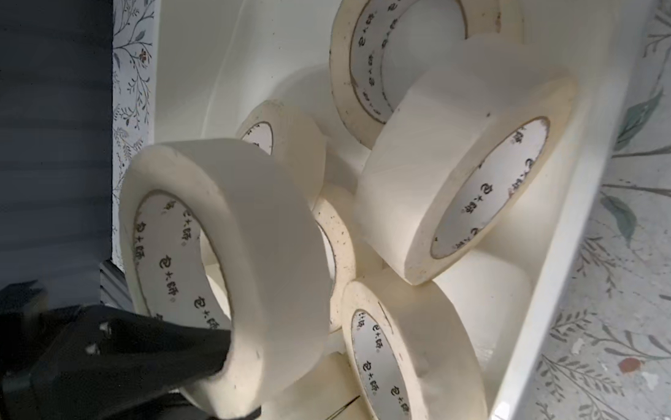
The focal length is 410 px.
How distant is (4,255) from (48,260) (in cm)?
5.4

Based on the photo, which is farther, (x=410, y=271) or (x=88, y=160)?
(x=88, y=160)

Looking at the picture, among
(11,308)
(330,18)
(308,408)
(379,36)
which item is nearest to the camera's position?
(11,308)

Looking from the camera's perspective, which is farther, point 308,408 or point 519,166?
point 308,408

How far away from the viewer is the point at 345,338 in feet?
1.067

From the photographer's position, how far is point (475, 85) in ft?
0.543

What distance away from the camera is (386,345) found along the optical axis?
0.293 meters

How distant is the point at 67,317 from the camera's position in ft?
0.570

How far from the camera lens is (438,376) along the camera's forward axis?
0.203 metres

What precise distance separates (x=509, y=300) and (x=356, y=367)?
0.117 metres

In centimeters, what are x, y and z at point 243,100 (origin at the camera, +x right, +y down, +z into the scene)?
(-9.2, -10.0, 42.5)

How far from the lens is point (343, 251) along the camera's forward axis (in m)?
0.303

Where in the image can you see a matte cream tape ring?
(268,271)

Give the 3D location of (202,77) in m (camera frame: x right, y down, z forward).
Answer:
(-0.121, -0.110, 0.388)

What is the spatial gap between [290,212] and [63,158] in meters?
0.586

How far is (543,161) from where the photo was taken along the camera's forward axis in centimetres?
23.8

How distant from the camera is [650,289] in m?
0.218

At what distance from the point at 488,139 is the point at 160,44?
29.7 centimetres
